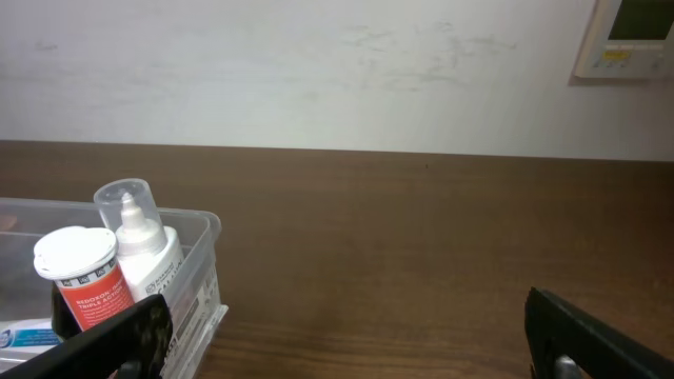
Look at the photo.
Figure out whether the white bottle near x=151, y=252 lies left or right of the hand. Left
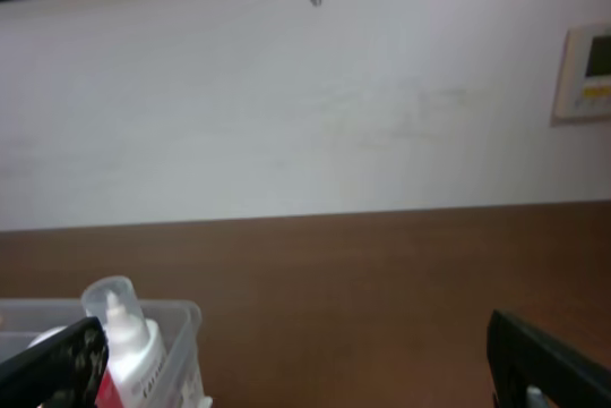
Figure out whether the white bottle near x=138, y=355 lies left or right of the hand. Left
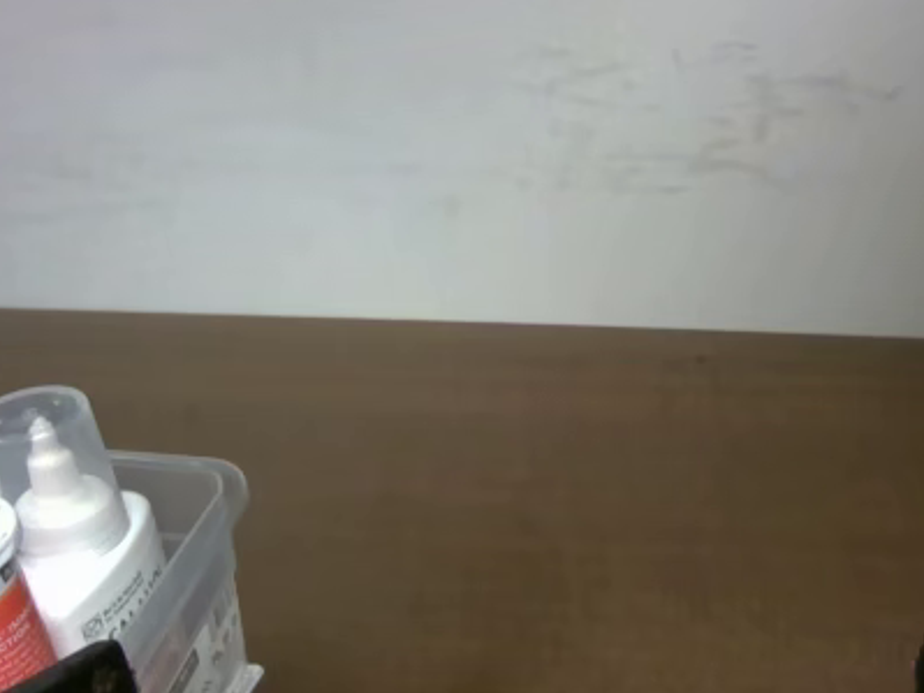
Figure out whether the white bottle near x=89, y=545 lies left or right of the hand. Left
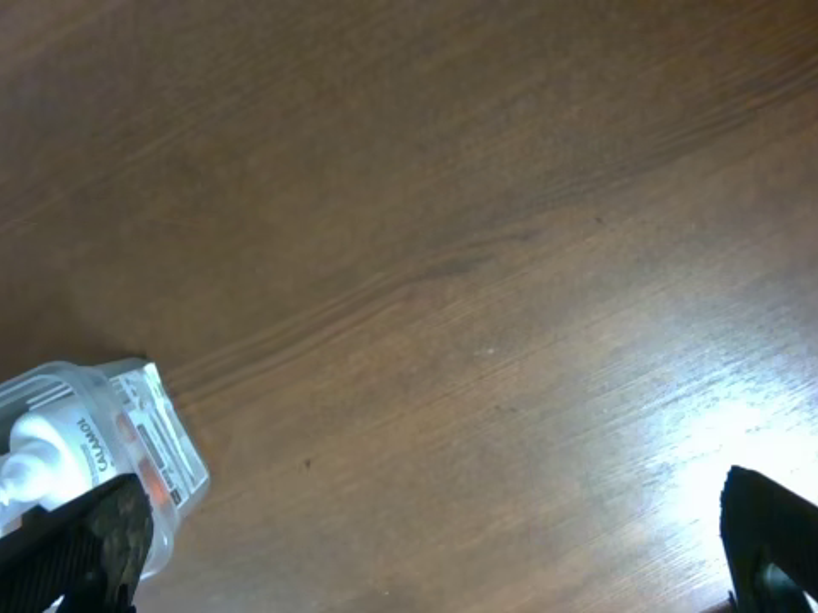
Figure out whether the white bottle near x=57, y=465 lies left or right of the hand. Left
